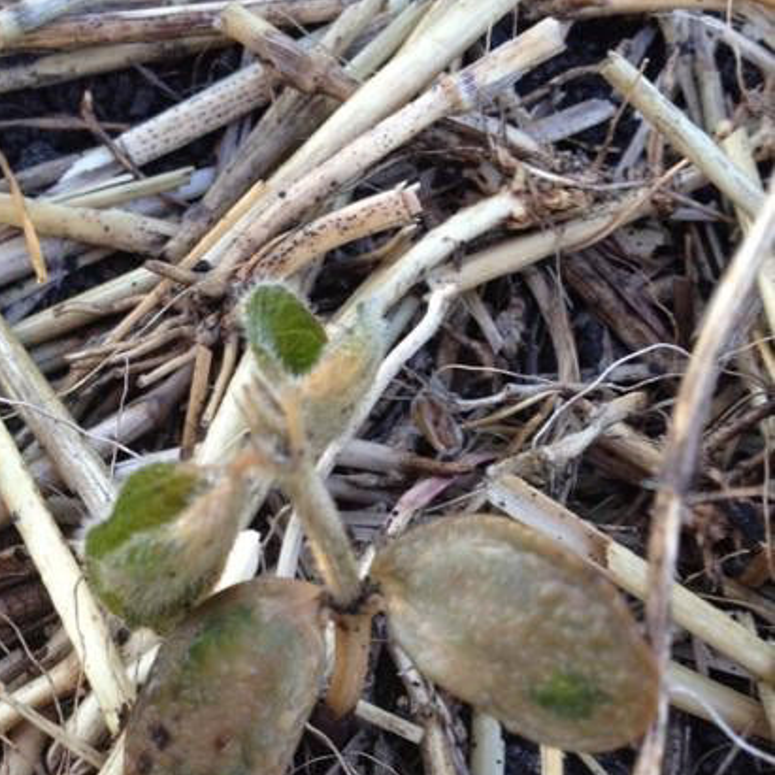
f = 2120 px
At what distance from the camera does the dried straw piece at <2, 462> appear, in cm? Tell me briefly. Around 18.6cm.
what is distance between the dried straw piece at <2, 462> and the soybean seedling at <272, 625>
Give it in cm. Tell me briefly. 5.0cm or so.
Give me the range from the camera to the soybean seedling at <272, 625>. Give it in cm. Tell me briefly. Close to 14.3cm.
So how far away from us is the point at <615, 730> in this picture, in cm? Tell me briefly. Its depth is about 13.4cm.
I want to know how far the point at <468, 295> is from the camera. Give it in cm. Tell me briefly. I'd say 19.5cm.
depth from camera for the point at <295, 264>
Give it in cm. Tell me briefly. Its depth is about 18.8cm.
Work out how far the point at <395, 168> is from the camera's viewpoint. Give it in cm. Tell me briefly. 20.0cm, roughly.
